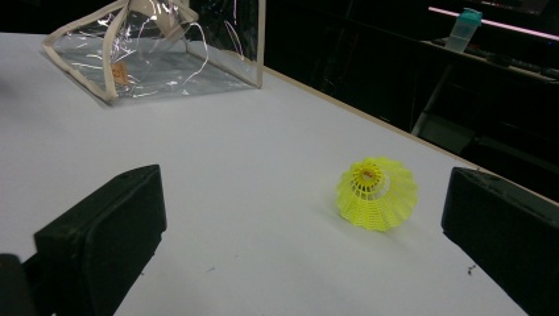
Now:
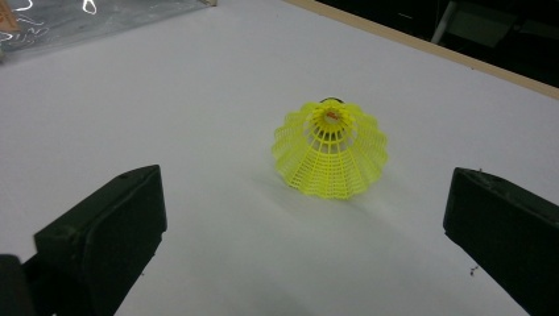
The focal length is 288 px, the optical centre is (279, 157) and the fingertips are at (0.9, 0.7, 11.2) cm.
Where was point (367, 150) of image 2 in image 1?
[399, 197]
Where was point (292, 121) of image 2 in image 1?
[349, 171]
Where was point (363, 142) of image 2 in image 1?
[394, 192]
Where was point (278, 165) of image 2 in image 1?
[338, 200]
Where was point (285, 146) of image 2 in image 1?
[342, 188]
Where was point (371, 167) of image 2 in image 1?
[403, 209]
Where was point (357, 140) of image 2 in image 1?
[390, 191]
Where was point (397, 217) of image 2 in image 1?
[420, 248]
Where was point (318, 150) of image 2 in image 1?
[359, 197]
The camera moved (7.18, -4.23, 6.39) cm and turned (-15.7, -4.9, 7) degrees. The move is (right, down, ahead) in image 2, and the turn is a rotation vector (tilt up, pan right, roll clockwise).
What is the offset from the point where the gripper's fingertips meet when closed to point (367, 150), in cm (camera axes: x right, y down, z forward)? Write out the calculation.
In image 1: (399, 197)
Lens distortion: small
Corrected for the turn = (399, 197) rotated by (15.7, 4.9, -7) degrees = (429, 100)
Disparity in x = 429 − 367 = 62 px
Pixels from centre = 429 − 279 = 150 px
Depth = (focal length × move right − pixels from centre × move ahead) ÷ disparity = (288 × 7.18 − 150 × 6.39) ÷ 62 = (2067.84 − 958.5) ÷ 62 = 1109.34 ÷ 62 = 17.9 cm
Right of the camera = (x − centre x) × depth ÷ focal length = (367 − 279) × 17.9 ÷ 288 = 5.5 cm
Down from the camera = (y − centre y) × depth ÷ focal length = (150 − 157) × 17.9 ÷ 288 = -0.4 cm
From the fingertips = (right, down, depth) − fingertips = (5.5, -0.4, 17.9) − (0.9, 0.7, 11.2) = (4.6, -1.1, 6.7) cm
Between the fingers? no
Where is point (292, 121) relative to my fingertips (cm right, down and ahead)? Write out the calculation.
In image 1: (349, 171)
Lens distortion: small
Corrected for the turn = (349, 171) rotated by (15.7, 4.9, -7) degrees = (375, 80)
Disparity in x = 375 − 292 = 83 px
Pixels from centre = 375 − 279 = 96 px
Depth = (focal length × move right − pixels from centre × move ahead) ÷ disparity = (288 × 7.18 − 96 × 6.39) ÷ 83 = (2067.84 − 613.44) ÷ 83 = 1454.4 ÷ 83 = 17.5 cm
Right of the camera = (x − centre x) × depth ÷ focal length = (292 − 279) × 17.5 ÷ 288 = 0.8 cm
Down from the camera = (y − centre y) × depth ÷ focal length = (121 − 157) × 17.5 ÷ 288 = -2.2 cm
From the fingertips = (right, down, depth) − fingertips = (0.8, -2.2, 17.5) − (0.9, 0.7, 11.2) = (-0.1, -2.9, 6.3) cm
Between the fingers? no
